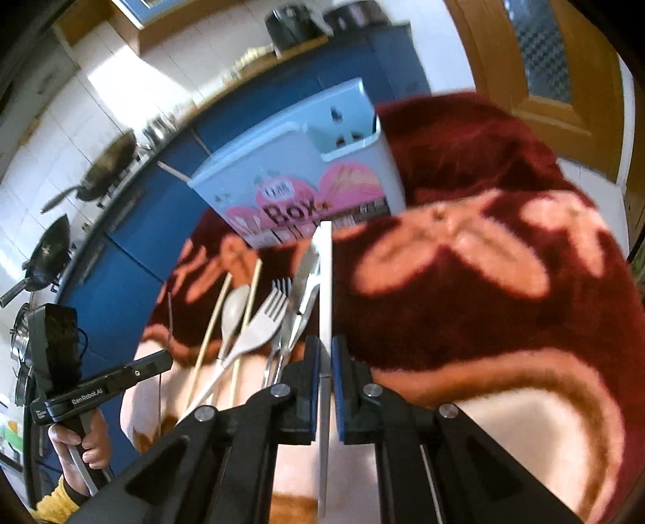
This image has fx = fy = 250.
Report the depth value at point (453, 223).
approx. 16.4 cm
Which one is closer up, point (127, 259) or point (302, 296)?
point (302, 296)
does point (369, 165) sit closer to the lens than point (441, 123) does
yes
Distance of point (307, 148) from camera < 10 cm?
no
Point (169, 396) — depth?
approx. 21.1 cm
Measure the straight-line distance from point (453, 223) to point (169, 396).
approx. 32.0 cm
